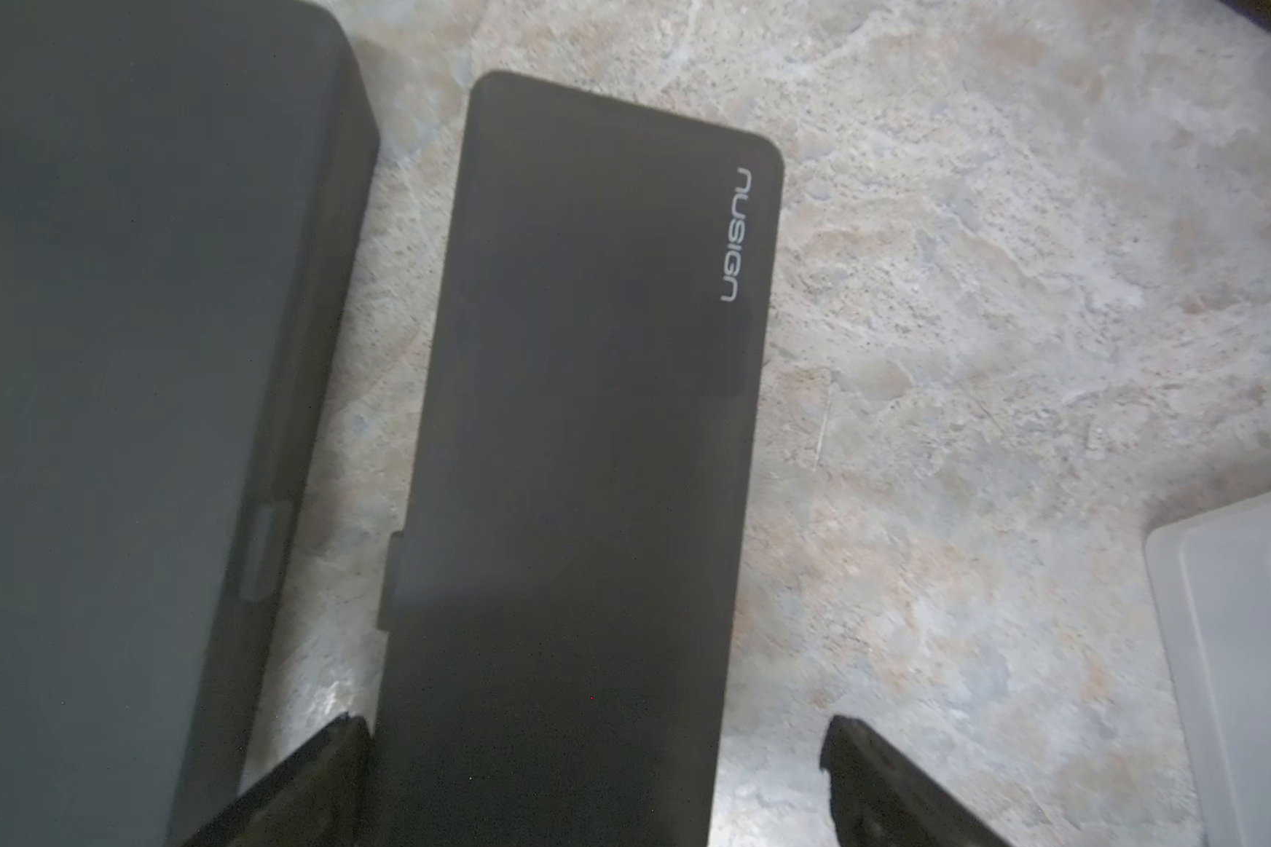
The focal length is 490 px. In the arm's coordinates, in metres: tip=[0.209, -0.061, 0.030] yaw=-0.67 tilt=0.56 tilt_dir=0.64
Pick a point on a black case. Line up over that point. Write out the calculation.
Black case: at (564, 559)
Going straight down, the gripper lands at: (603, 731)
Offset right in the picture: about -0.008 m
Offset up in the picture: about 0.031 m
Picture right, in the arm's axes = (cos(yaw), sin(yaw)) = (cos(-0.67), sin(-0.67)) = (0.784, -0.621)
Picture up, in the arm's axes = (-sin(yaw), cos(yaw)) = (0.621, 0.784)
Move = offset right * picture right + offset up * picture up = -0.008 * (0.784, -0.621) + 0.031 * (0.621, 0.784) = (0.013, 0.029) m
Target = tip + move = (0.209, -0.061) + (0.013, 0.029) = (0.222, -0.032) m
Distance to move = sqrt(0.013^2 + 0.029^2) = 0.032 m
Lined up before moving (within 0.02 m)? 0.032 >= 0.02, so no
